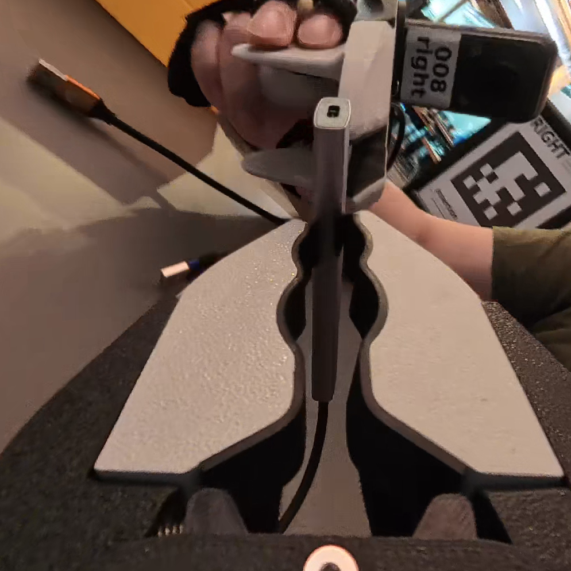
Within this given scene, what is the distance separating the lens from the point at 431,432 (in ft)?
0.22

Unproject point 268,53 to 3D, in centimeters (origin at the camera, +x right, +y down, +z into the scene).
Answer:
(-0.5, -8.4, 16.2)

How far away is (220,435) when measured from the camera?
0.233 feet

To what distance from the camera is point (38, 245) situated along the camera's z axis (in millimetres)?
190

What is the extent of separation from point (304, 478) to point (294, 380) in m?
0.16

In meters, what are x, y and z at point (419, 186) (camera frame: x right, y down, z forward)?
(0.280, -0.207, 0.910)

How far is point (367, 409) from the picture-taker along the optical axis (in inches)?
2.85

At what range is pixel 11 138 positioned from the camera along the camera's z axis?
0.685 ft

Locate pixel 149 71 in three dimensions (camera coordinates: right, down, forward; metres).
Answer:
(-0.098, -0.161, 0.346)

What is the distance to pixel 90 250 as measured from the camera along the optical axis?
20.9 centimetres

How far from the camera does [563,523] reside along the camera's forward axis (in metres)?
0.06

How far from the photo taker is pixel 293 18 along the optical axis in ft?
0.57

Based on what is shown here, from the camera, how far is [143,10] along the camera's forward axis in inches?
13.31
